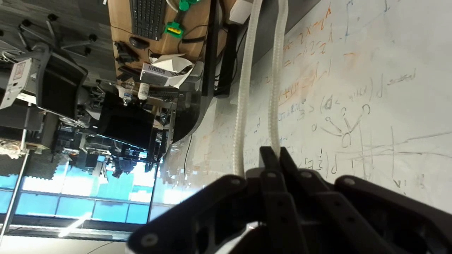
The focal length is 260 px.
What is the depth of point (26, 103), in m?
3.257
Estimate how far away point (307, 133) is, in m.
0.698
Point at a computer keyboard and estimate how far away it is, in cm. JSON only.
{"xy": [146, 17], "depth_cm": 128.5}
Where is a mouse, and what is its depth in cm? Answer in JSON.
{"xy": [138, 42], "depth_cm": 153.2}
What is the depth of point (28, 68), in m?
2.345
